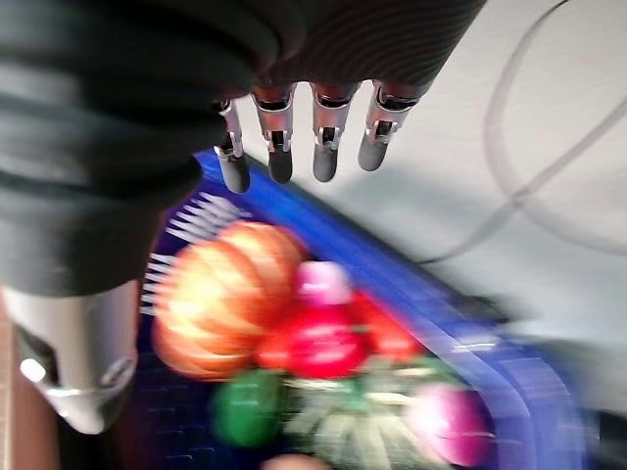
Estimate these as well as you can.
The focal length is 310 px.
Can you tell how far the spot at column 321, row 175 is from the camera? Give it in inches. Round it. approximately 7 inches
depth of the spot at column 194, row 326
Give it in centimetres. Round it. approximately 33 centimetres
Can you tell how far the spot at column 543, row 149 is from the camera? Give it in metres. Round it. approximately 0.51 metres
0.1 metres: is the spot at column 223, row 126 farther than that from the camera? no
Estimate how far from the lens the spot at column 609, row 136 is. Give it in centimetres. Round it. approximately 46 centimetres
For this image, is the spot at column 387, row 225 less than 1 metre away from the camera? yes
